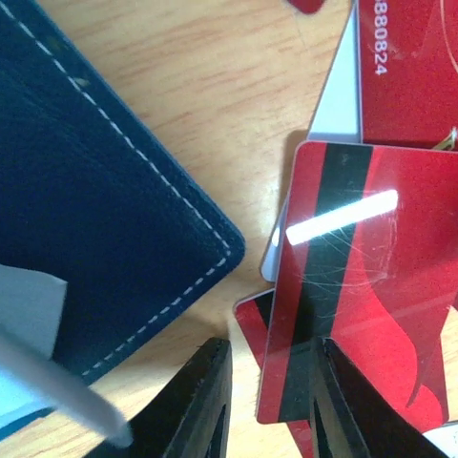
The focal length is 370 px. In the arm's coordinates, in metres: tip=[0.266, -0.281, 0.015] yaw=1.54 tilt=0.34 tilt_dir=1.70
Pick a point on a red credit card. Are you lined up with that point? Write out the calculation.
Red credit card: at (383, 228)
Spot straight below the gripper: (266, 347)
Error right in the image ≈ 0.030 m
Error up in the image ≈ 0.032 m
Image right, in the arm's axes = (cos(yaw), sin(yaw)) = (cos(1.54), sin(1.54)) = (0.031, 1.000)
Image up, in the arm's axes = (-sin(yaw), cos(yaw)) = (-1.000, 0.031)
Move = error right × image right + error up × image up = 0.030 × (0.031, 1.000) + 0.032 × (-1.000, 0.031) = (-0.031, 0.031) m
Target = tip + move = (0.266, -0.281) + (-0.031, 0.031) = (0.235, -0.250) m
Length of the move = √((-0.031)² + 0.031²) = 0.044 m
Lined up (within 0.02 m)? 0.044 ≥ 0.02, so no
